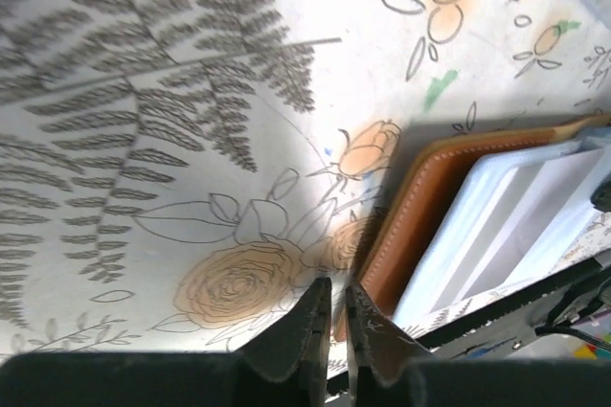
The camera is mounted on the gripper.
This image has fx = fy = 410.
how much left or right till im lined up with the card holder at [434, 179]
A rough figure will do.

3 cm to the right.

fingertips to the card holder at [434, 179], forward component along the gripper's axis only? A rough figure will do.

About 1 cm.

